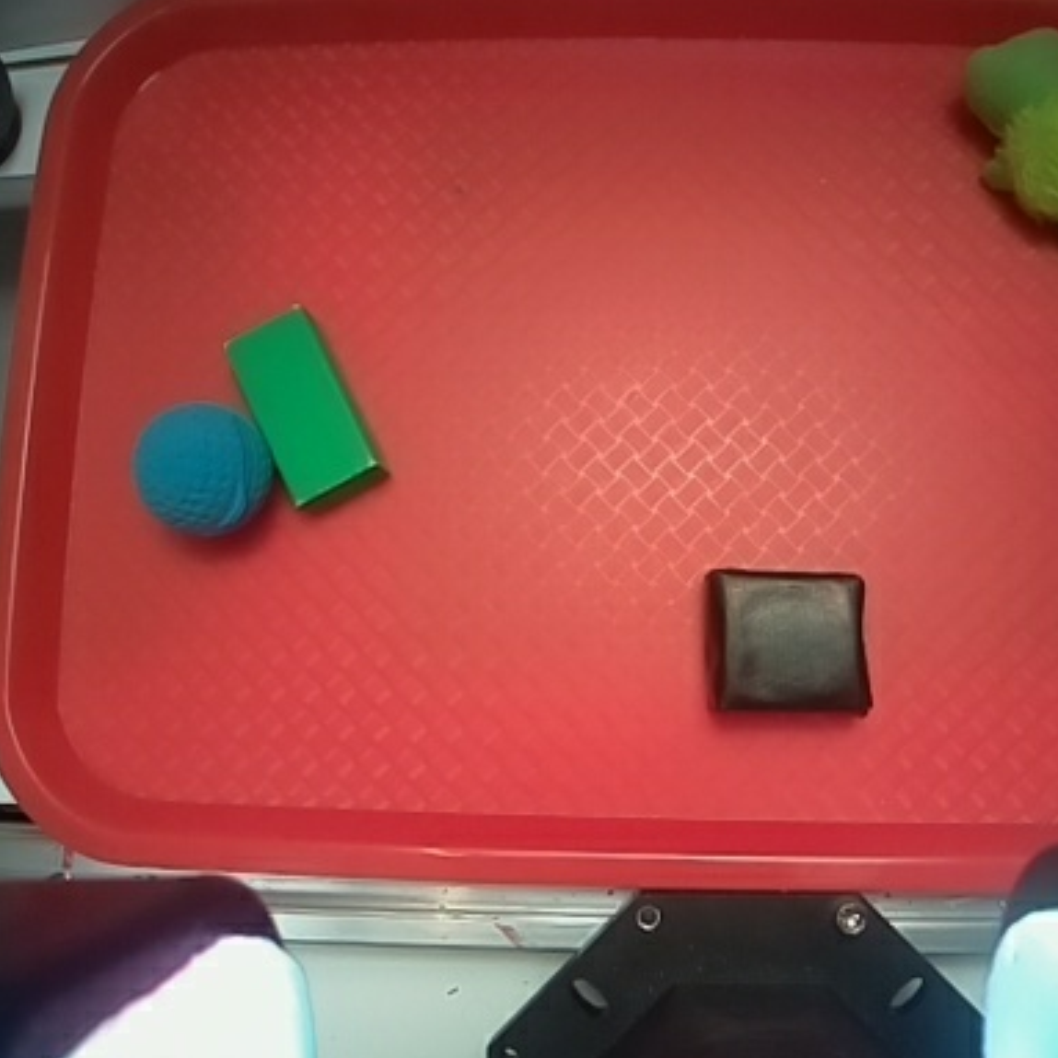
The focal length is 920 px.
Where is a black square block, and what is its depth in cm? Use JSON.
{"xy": [788, 639], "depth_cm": 28.5}
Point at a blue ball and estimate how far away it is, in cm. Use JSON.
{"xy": [205, 468], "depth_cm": 28.8}
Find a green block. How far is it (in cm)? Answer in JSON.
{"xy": [305, 410], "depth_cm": 30.0}
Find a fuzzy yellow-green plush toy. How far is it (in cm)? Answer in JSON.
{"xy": [1056, 139], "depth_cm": 29.4}
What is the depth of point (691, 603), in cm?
30.1
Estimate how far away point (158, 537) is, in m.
0.309
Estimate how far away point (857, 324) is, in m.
0.310
